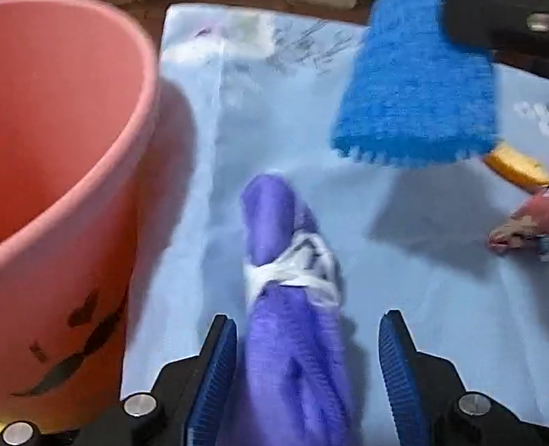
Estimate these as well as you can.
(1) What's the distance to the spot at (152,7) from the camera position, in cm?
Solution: around 133.3 cm
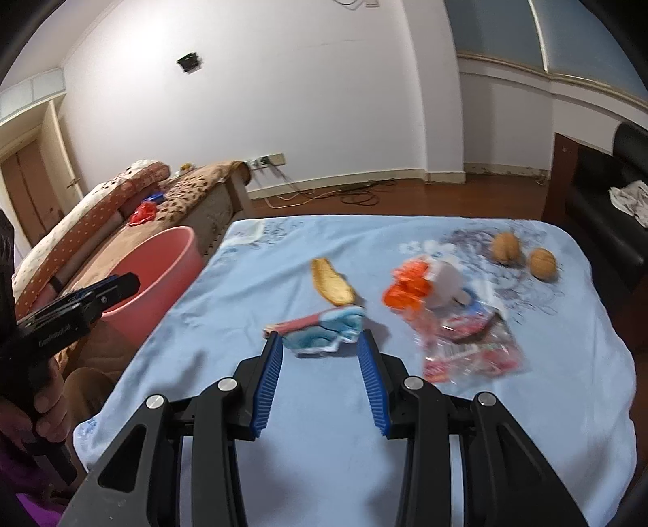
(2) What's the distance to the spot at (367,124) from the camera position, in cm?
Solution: around 141.7 cm
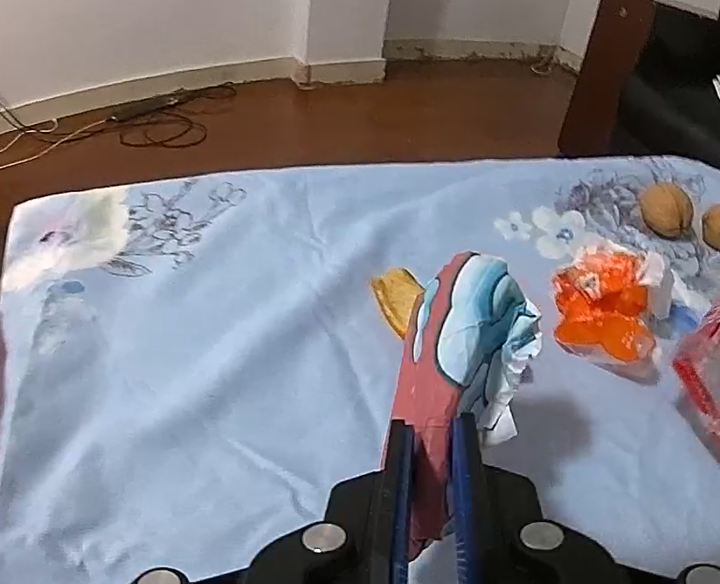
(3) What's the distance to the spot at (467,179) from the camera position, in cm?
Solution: around 32.1 cm
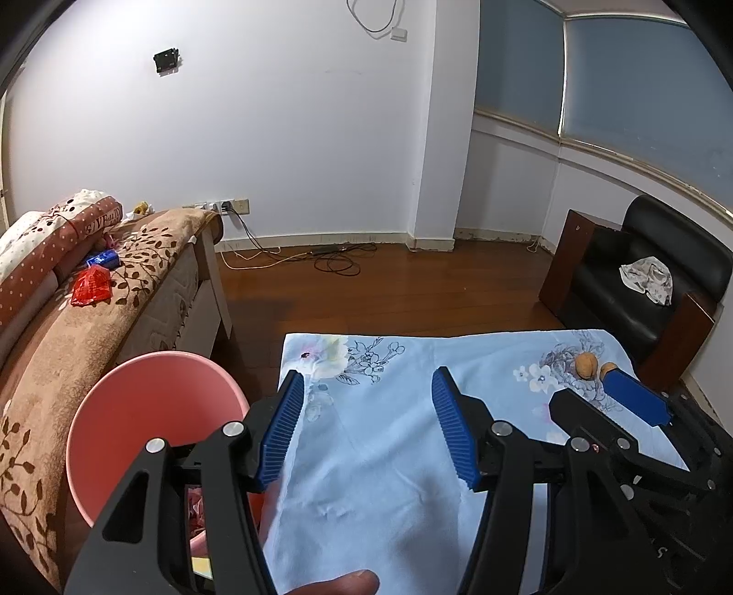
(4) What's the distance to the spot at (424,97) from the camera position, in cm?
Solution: around 123.3 cm
